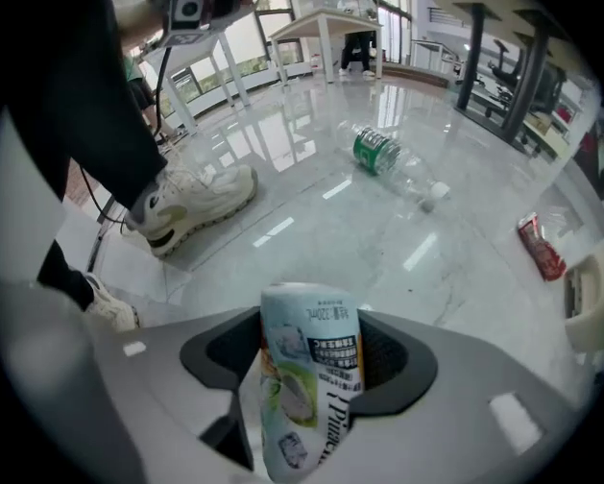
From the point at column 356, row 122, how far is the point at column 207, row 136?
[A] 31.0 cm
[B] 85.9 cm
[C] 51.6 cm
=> B
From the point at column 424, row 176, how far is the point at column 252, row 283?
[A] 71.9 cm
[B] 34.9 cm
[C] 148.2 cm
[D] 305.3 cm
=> B
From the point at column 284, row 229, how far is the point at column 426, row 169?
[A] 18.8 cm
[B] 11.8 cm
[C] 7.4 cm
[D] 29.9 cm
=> D
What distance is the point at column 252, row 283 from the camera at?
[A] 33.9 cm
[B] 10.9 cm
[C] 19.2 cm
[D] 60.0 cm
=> C
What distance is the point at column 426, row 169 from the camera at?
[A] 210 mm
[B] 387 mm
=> A
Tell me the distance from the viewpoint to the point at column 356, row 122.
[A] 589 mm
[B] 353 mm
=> B
